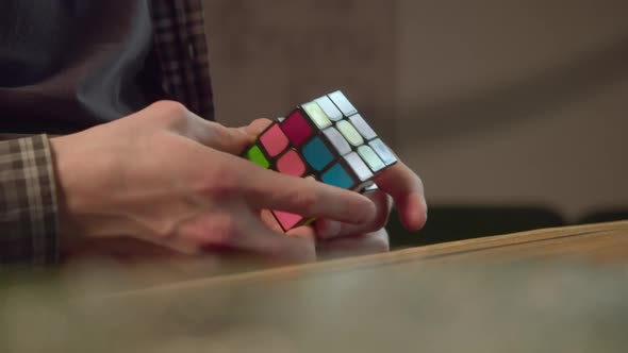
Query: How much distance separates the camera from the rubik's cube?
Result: approx. 60.9 cm
